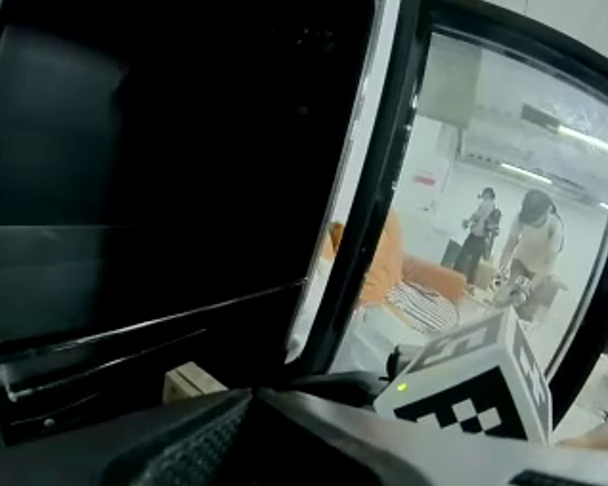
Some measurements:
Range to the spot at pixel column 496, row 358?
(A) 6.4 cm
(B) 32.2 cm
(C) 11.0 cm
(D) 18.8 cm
(C) 11.0 cm
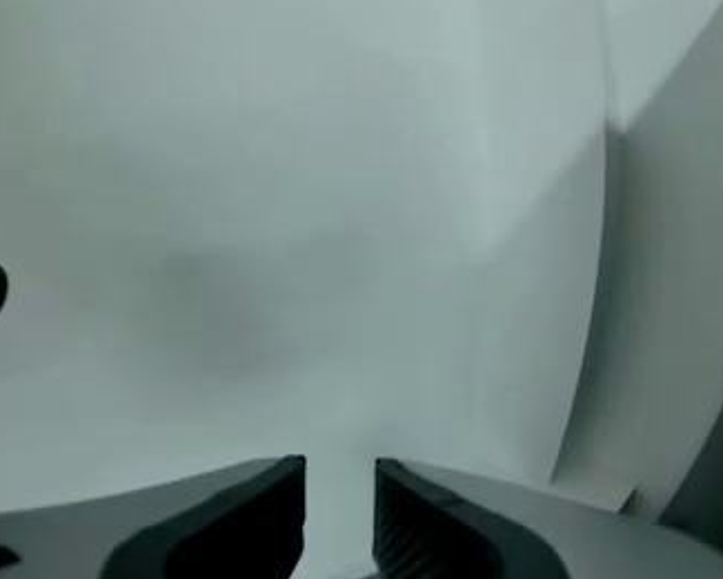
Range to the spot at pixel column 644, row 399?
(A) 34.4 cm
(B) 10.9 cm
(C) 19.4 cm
(A) 34.4 cm
